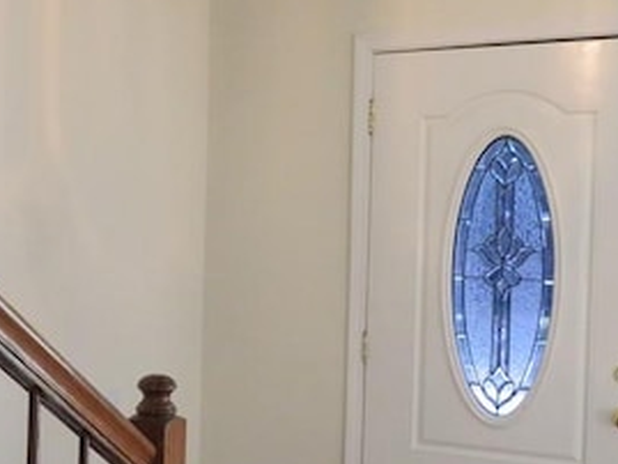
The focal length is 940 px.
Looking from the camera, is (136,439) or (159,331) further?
(159,331)

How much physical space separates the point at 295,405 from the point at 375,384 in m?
0.33

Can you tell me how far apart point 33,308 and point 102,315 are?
0.36 meters

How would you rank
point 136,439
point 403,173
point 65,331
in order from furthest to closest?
1. point 403,173
2. point 65,331
3. point 136,439

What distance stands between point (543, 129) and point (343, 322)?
37.5 inches

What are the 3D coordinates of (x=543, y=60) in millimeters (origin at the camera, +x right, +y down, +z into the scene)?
(759, -558, 3216)

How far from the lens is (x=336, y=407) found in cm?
345

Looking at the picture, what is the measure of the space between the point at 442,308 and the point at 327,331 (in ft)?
1.44

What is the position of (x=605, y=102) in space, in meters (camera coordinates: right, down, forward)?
(0.93, -0.41, 3.14)

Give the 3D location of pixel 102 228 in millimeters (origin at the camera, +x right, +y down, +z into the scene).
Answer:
(-682, -11, 3043)

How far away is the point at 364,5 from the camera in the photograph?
3.45 m

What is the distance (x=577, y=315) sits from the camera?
3145mm

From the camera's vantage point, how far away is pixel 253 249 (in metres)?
3.59

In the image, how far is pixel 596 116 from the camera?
3.15 metres

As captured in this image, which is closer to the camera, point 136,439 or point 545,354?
point 136,439

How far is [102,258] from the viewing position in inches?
120

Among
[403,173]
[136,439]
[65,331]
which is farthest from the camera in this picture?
[403,173]

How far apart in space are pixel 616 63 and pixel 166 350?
5.91 ft

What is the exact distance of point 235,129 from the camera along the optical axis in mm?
3617

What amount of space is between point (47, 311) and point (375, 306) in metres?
1.20

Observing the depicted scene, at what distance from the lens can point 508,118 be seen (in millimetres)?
3240

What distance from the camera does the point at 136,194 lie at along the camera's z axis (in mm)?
3228

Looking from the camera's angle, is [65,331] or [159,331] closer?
[65,331]
